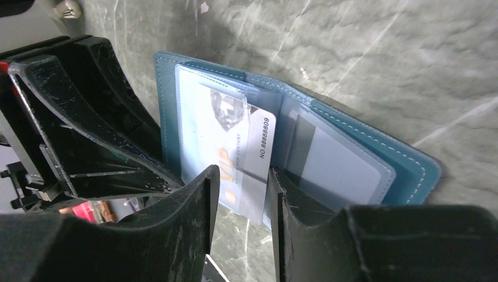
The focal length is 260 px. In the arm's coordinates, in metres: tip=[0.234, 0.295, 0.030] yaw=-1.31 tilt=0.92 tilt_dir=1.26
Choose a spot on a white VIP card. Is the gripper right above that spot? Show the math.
White VIP card: pixel (246, 147)
Where the gripper would land: (251, 168)
Offset right in the picture ~ -0.003 m
Offset up in the picture ~ 0.013 m
Picture right, in the arm's axes = (cos(yaw), sin(yaw)) = (cos(-1.31), sin(-1.31)) = (0.258, -0.966)
Picture up, in the arm's axes = (-sin(yaw), cos(yaw)) = (0.966, 0.258)
Move = offset right * picture right + offset up * picture up = -0.003 * (0.258, -0.966) + 0.013 * (0.966, 0.258) = (0.012, 0.006) m
New position = tip + move = (0.234, 0.295) + (0.012, 0.006) = (0.246, 0.301) m
Distance to move = sqrt(0.012**2 + 0.006**2) = 0.013 m
Lined up (within 0.02 m)? 0.013 < 0.02, so yes
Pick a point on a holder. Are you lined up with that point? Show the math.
Holder: pixel (411, 170)
Where the gripper would land: (251, 168)
Offset right in the picture ~ 0.078 m
Offset up in the picture ~ 0.028 m
Picture right, in the arm's axes = (cos(yaw), sin(yaw)) = (cos(-1.31), sin(-1.31)) = (0.258, -0.966)
Picture up, in the arm's axes = (-sin(yaw), cos(yaw)) = (0.966, 0.258)
Move = offset right * picture right + offset up * picture up = 0.078 * (0.258, -0.966) + 0.028 * (0.966, 0.258) = (0.047, -0.068) m
New position = tip + move = (0.234, 0.295) + (0.047, -0.068) = (0.281, 0.227) m
Distance to move = sqrt(0.047**2 + (-0.068)**2) = 0.083 m
Lined up (within 0.02 m)? 0.083 >= 0.02, so no
